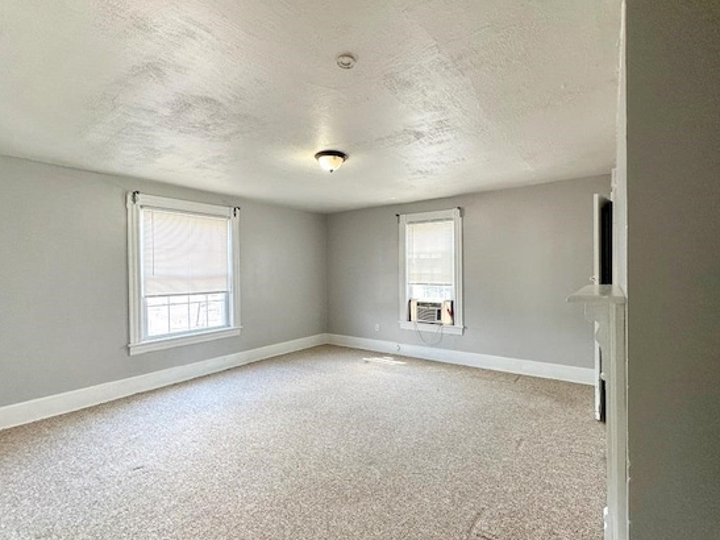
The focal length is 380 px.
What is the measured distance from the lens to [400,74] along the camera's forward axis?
2.01 metres

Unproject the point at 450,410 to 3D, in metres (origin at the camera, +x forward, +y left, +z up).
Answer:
(3.55, -0.87, -1.33)

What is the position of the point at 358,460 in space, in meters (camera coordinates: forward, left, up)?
(2.66, 0.01, -1.35)

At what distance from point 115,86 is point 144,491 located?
94.7 inches

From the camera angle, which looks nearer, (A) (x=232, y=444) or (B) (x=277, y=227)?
(A) (x=232, y=444)

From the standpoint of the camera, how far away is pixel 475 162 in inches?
144

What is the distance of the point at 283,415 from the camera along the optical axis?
11.4ft

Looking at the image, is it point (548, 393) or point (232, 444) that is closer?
point (232, 444)

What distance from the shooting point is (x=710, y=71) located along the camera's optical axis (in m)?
1.06

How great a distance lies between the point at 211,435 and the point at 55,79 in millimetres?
2619

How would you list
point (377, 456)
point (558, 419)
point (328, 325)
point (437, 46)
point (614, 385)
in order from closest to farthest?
point (614, 385) → point (437, 46) → point (377, 456) → point (558, 419) → point (328, 325)

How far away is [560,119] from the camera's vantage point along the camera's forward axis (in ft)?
8.48

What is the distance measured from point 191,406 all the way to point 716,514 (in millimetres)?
3857

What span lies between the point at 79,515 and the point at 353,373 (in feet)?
10.2

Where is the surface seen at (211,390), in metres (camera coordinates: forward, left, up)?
(4.23, 1.66, -1.35)

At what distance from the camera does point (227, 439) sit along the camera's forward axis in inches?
118

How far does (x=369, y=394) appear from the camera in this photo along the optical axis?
4.04 metres

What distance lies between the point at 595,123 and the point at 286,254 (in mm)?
4498

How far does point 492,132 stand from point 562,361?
118 inches

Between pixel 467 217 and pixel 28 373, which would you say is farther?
pixel 467 217

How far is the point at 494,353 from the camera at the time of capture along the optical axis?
4.98 meters

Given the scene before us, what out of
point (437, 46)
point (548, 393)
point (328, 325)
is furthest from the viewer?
point (328, 325)

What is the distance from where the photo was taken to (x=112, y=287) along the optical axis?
4.04 metres
